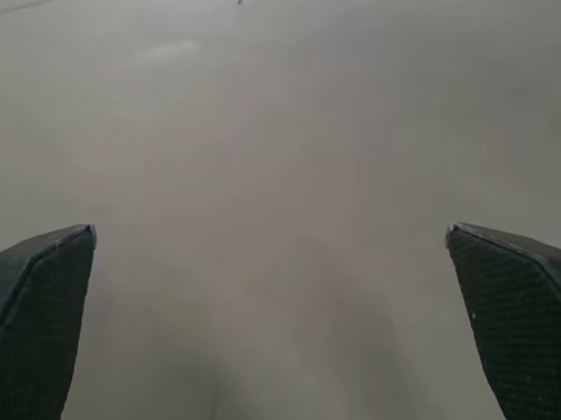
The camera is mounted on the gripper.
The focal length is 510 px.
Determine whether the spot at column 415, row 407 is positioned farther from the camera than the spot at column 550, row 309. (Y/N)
Y

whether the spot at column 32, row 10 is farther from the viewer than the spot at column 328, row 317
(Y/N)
Y

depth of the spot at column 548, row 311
72 mm

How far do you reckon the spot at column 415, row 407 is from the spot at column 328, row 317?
29 mm

